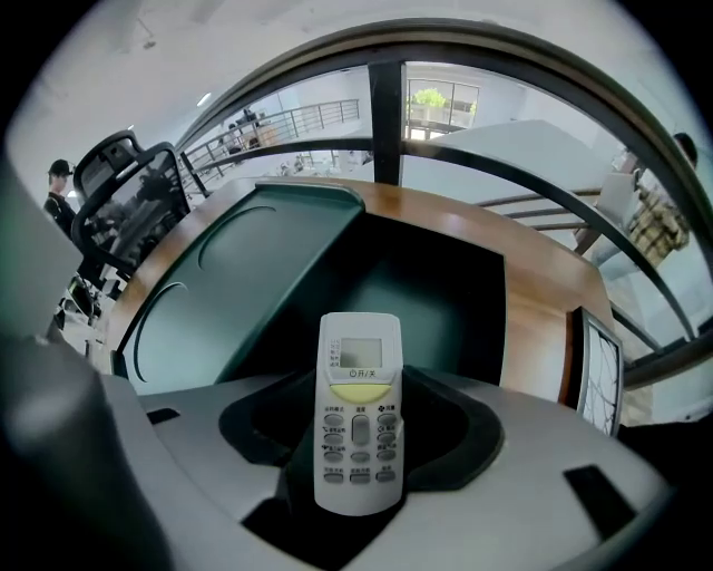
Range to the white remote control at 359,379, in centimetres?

8.7 cm

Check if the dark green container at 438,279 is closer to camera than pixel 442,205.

Yes

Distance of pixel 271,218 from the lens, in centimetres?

12.8 cm

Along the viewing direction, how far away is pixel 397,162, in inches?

11.6 in

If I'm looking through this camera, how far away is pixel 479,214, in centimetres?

21.0 cm

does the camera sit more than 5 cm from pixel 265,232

Yes

